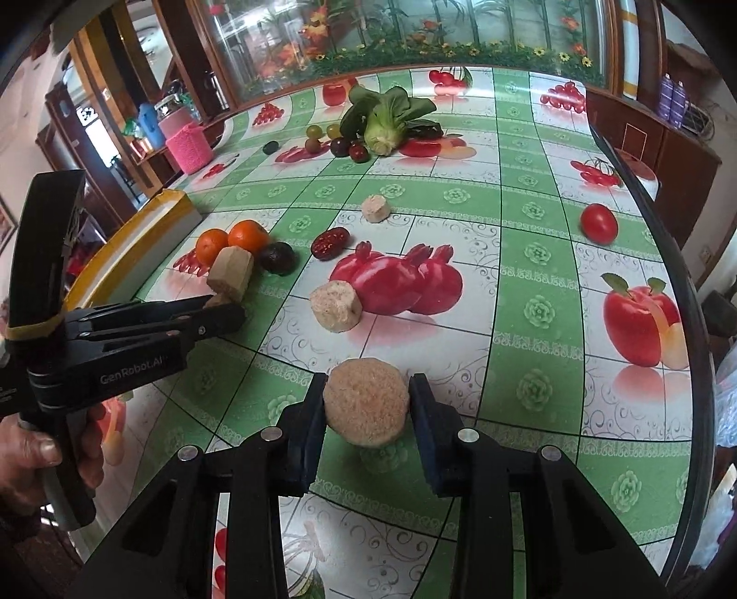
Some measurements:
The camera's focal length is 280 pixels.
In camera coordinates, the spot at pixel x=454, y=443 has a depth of 74mm.
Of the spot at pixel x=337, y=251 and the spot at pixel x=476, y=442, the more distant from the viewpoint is the spot at pixel x=337, y=251.
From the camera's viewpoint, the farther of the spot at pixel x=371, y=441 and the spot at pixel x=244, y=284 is the spot at pixel x=244, y=284.
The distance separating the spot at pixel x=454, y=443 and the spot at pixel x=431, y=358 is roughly 72mm.
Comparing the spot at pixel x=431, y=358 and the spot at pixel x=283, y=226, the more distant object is the spot at pixel x=283, y=226.
